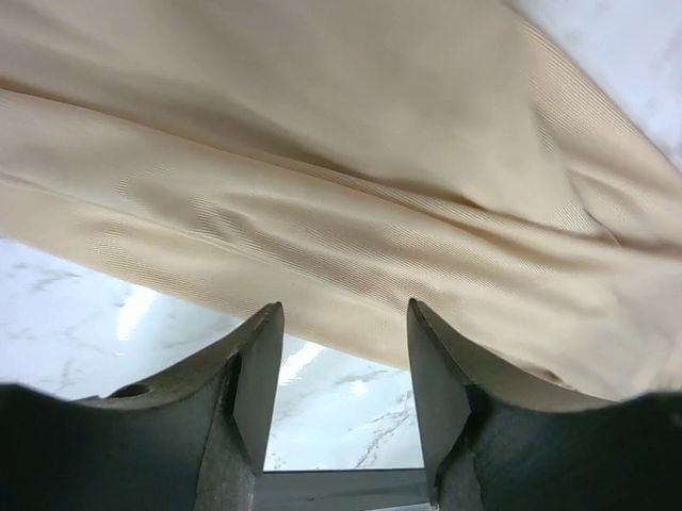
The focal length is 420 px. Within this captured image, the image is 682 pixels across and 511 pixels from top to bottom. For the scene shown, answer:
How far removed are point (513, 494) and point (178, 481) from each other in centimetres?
5.0

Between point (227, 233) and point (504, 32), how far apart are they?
0.429 ft

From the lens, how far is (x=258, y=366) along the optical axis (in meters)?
0.107

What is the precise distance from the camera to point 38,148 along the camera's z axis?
130mm

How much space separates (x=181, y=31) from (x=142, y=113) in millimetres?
29

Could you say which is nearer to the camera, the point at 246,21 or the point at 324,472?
the point at 246,21

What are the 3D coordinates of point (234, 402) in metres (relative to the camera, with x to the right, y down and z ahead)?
(-0.023, 0.030, 0.086)

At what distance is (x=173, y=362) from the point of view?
0.227 m

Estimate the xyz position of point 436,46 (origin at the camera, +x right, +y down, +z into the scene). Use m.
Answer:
(0.031, -0.073, 0.144)

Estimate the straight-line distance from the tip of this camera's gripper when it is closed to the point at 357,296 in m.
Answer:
0.077

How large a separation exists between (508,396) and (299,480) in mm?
407

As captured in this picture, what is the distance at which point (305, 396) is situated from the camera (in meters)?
0.299

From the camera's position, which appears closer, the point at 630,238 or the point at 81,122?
the point at 81,122

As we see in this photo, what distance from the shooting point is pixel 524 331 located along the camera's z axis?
290 mm

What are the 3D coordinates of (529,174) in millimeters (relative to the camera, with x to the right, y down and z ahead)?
(85, -39, 194)

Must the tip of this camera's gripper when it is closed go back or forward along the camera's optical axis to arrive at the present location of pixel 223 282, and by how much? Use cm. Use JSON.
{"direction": "forward", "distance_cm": 4.6}

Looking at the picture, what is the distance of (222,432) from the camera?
0.255ft

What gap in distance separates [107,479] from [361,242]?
154mm

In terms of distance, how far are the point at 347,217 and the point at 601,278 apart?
0.634 ft

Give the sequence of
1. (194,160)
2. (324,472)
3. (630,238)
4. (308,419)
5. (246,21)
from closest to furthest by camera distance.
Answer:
(246,21) < (194,160) < (630,238) < (308,419) < (324,472)

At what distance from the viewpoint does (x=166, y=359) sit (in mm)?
223

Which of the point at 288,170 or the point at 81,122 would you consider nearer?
the point at 81,122

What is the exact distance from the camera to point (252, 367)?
99 millimetres

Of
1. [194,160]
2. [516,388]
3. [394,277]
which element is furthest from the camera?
[394,277]

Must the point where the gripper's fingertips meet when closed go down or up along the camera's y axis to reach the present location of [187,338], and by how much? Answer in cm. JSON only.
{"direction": "down", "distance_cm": 2.3}

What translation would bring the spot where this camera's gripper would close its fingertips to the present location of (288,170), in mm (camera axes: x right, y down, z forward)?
(-21, -52, 13)

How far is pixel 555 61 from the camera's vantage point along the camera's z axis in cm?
16.2
